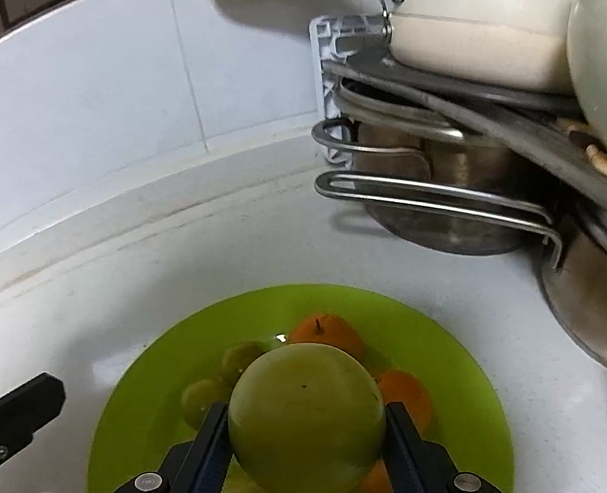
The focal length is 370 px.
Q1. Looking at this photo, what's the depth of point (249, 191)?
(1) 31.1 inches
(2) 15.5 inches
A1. 2

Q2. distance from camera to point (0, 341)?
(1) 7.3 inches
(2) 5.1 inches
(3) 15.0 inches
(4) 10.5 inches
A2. 4

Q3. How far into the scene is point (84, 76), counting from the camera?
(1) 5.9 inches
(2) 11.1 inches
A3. 2

